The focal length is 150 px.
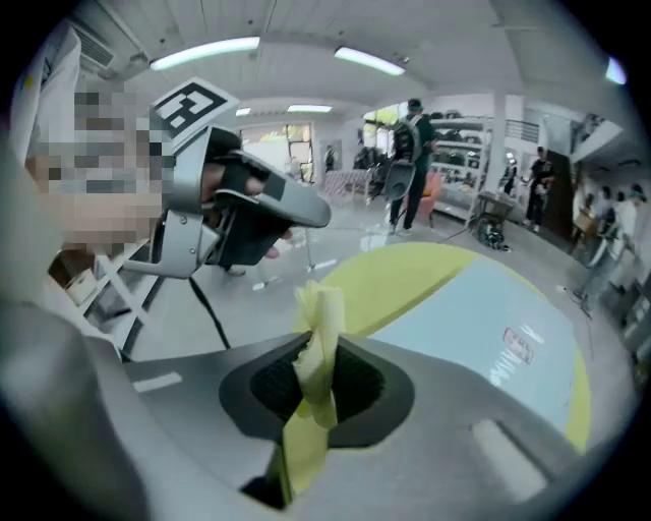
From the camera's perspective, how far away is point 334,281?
29.7cm

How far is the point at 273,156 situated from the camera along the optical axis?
4.67m

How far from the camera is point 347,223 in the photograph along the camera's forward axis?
97.61 inches

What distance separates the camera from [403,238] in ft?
6.36

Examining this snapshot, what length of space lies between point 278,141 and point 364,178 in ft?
11.66

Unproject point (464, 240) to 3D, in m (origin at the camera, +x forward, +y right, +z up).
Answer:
(1.784, 2.092, 0.240)

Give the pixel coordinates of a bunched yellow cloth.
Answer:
(318,325)

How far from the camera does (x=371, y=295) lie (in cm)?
26.1

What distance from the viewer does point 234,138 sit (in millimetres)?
95

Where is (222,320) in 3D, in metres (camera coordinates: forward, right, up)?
(1.063, -0.811, -0.511)

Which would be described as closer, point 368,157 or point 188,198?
point 188,198

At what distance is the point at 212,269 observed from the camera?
65.04 inches

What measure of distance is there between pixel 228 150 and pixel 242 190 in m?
0.04

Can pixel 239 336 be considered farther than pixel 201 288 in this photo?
No

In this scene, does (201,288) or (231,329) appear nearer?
(231,329)

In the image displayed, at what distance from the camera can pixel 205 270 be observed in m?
1.64

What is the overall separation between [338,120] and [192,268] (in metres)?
6.35

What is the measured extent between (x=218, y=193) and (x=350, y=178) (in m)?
3.40
